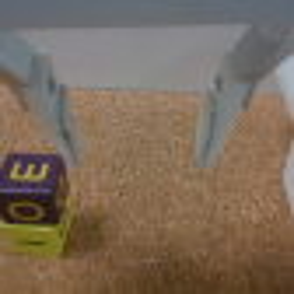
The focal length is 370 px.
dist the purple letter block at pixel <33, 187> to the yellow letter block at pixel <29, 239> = 0.051 m
